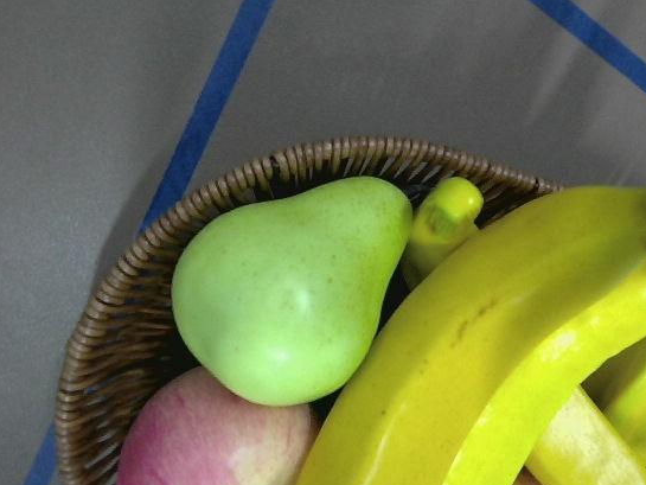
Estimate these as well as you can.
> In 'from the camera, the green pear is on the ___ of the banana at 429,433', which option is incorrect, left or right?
Right.
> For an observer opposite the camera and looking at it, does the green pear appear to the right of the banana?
Yes.
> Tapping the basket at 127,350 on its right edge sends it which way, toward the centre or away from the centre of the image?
Away from the centre.
